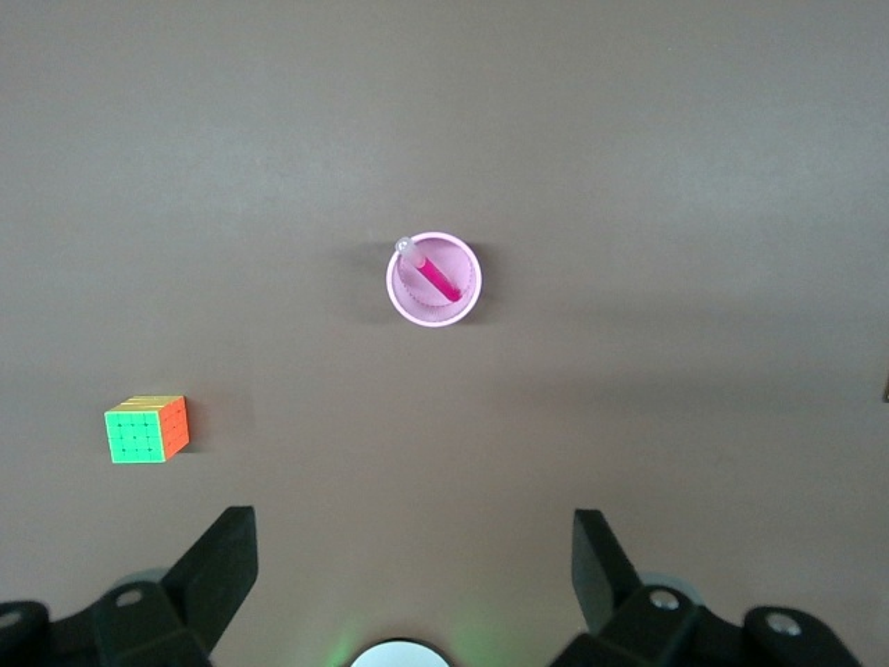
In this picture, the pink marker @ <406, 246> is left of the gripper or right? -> I'm going with left.
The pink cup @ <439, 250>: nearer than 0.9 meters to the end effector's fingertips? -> Yes.
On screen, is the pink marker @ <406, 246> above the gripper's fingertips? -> Yes.
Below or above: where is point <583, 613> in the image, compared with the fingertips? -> In the image, point <583, 613> is below the fingertips.
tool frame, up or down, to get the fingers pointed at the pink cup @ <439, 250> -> In the gripper frame, pointing straight at the pink cup @ <439, 250> requires the gripper to move up.
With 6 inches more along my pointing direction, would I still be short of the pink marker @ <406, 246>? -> Yes.
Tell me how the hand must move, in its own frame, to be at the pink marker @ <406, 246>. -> Move 0.029 meters left, 0.118 meters up and 0.340 meters forward.
